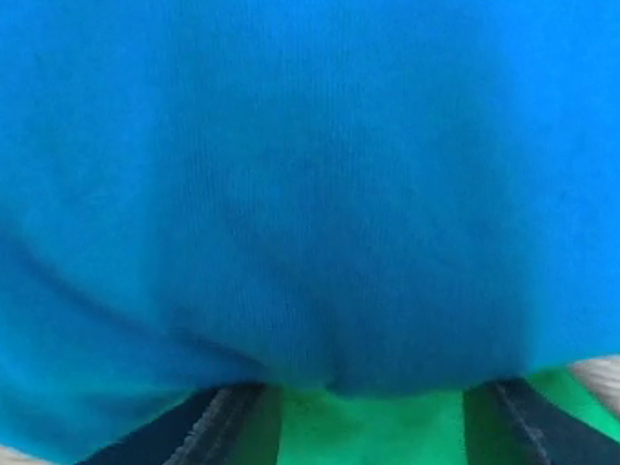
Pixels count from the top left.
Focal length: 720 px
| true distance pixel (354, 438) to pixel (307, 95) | 81 mm |
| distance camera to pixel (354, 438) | 157 mm |
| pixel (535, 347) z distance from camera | 128 mm |
